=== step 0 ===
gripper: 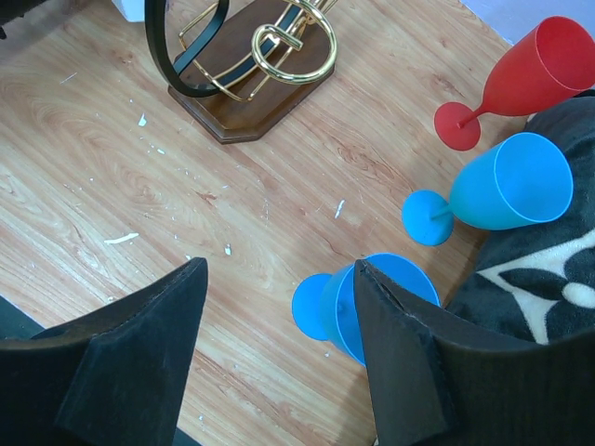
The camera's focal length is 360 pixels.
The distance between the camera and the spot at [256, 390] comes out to 38.0 cm.
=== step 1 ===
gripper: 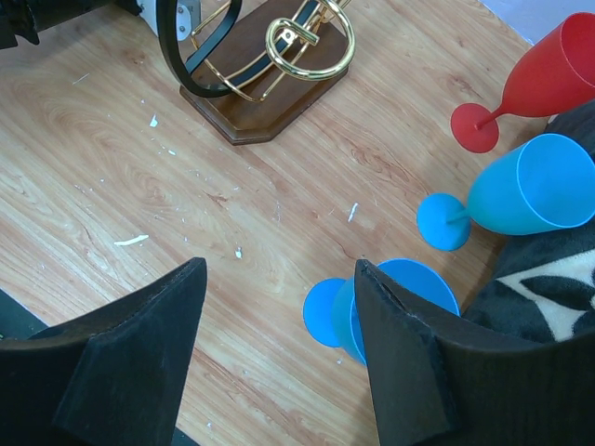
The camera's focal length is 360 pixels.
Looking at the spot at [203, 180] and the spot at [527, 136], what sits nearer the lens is the spot at [203, 180].
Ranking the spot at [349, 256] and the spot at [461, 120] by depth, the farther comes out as the spot at [461, 120].
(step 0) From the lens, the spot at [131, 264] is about 37.8 cm away.
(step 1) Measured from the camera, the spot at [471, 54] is 52.5 cm away.
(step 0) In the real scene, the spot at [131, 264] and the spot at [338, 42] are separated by 39.2 cm, point to point.
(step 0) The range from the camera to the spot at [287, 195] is 43.4 cm.
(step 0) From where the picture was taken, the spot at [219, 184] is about 41.8 cm away.
